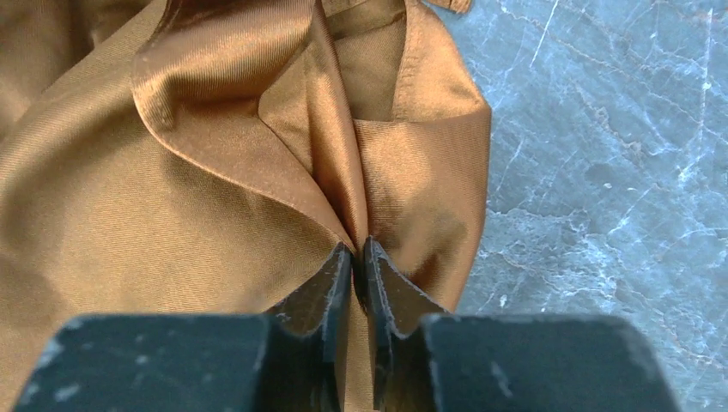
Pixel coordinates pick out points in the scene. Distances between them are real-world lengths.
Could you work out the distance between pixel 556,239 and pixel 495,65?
86 millimeters
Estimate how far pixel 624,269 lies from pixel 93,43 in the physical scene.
259 millimeters
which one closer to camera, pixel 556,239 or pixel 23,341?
Pixel 23,341
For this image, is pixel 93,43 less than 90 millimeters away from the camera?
Nope
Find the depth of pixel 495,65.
168 millimeters
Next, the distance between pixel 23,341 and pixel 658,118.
283 millimeters
